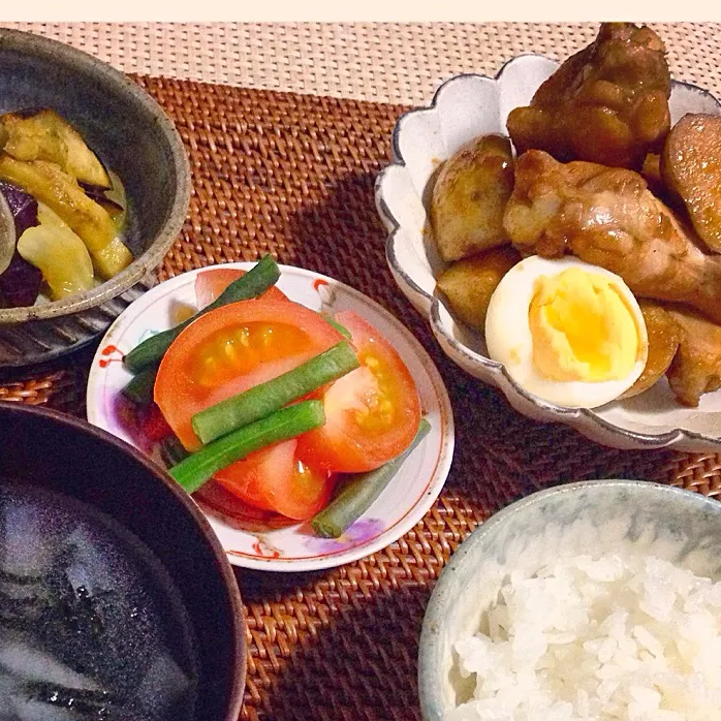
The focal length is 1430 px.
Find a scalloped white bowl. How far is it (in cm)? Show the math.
Location: (468, 346)
Edge pixels: (403, 117), (707, 451)
Span in the image = sqrt((707 - 403)^2 + (451 - 117)^2) = 452 px
Actual span ≈ 14.1 cm
Depth = focal length * actual span / span in the image = 1430 * 14.1 / 452 = 44.6 cm
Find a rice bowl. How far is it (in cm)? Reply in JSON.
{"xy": [612, 711], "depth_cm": 34.3}
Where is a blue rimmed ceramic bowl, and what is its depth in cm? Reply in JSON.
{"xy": [533, 549], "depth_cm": 36.0}
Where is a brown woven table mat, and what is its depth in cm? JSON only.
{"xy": [331, 630], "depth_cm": 37.7}
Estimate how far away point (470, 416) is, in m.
0.430
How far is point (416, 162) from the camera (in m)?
0.459
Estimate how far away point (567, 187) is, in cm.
42.2
